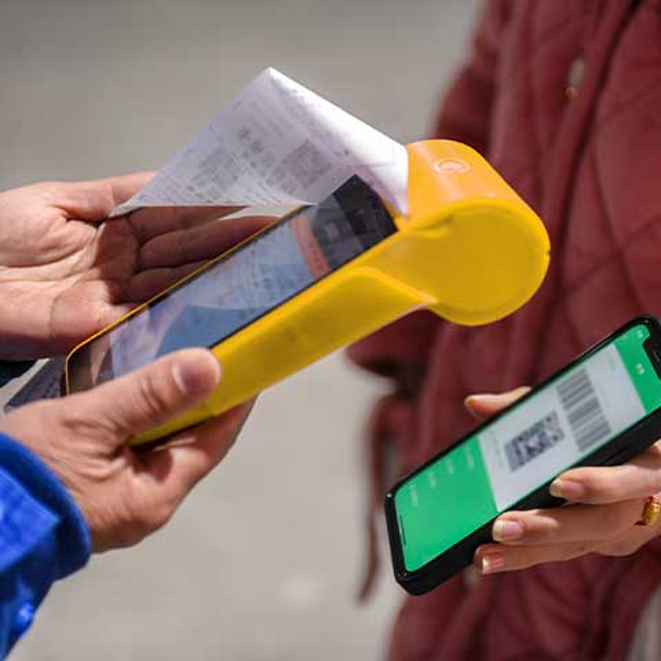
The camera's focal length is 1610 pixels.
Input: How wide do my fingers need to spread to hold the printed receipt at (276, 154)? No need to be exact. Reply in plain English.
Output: The real width of the printed receipt at (276, 154) is roughly 50 mm.
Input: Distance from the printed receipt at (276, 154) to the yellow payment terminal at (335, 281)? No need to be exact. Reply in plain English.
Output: distance from the yellow payment terminal at (335, 281) to the printed receipt at (276, 154) is roughly 53 mm
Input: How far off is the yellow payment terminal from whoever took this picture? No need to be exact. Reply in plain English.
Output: The camera's distance to the yellow payment terminal comes out to 578 mm.
